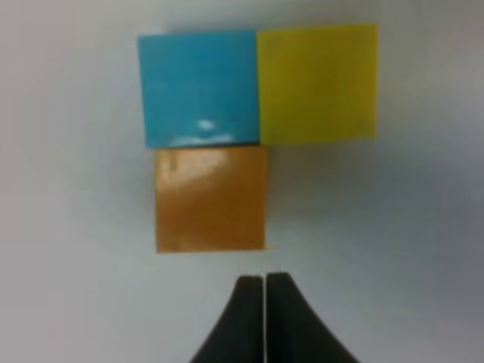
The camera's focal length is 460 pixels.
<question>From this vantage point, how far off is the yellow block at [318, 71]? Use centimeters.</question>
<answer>15.5 centimeters.</answer>
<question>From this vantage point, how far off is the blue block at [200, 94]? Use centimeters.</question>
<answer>15.9 centimeters.</answer>
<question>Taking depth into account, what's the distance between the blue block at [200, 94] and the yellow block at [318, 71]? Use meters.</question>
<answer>0.041 meters.</answer>
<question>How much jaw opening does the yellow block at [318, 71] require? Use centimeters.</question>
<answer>3.9 centimeters.</answer>
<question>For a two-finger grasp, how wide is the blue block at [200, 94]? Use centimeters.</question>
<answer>3.9 centimeters.</answer>
